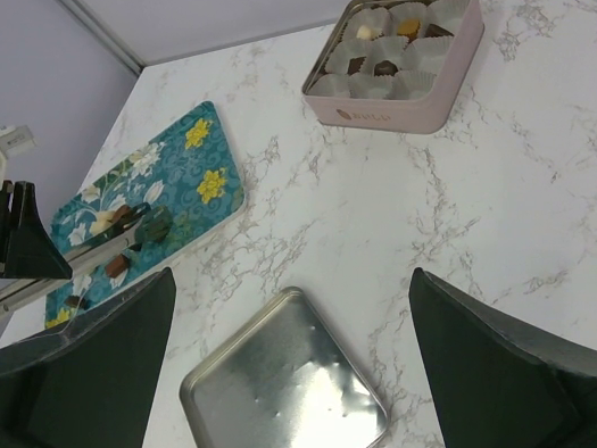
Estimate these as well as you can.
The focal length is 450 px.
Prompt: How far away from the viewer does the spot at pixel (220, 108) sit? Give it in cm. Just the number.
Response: 74.7

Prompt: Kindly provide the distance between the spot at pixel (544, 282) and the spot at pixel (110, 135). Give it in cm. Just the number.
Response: 80.7

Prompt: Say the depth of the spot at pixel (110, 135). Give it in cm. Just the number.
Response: 88.6

